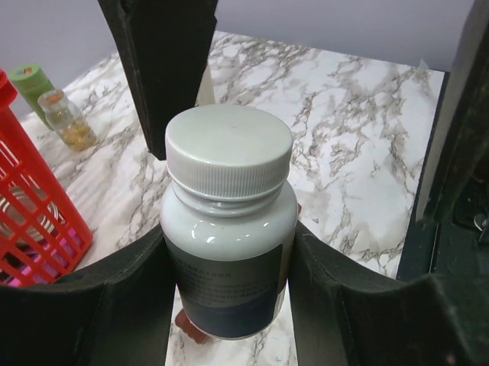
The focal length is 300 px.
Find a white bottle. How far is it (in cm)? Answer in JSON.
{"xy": [228, 217], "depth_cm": 8.8}
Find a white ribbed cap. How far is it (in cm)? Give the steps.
Pixel: (228, 150)
Opposite edges: (166, 152), (290, 152)
Size in pixels = 290 - 166 = 124 px
Actual size ≈ 3.5 cm
Depth = focal length * actual size / size in pixels = 300 * 3.5 / 124 = 8.5 cm
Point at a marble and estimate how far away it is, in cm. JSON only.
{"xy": [359, 113], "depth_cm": 51.4}
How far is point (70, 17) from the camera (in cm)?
60.4
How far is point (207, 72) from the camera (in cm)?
48.8
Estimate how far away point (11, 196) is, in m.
0.262
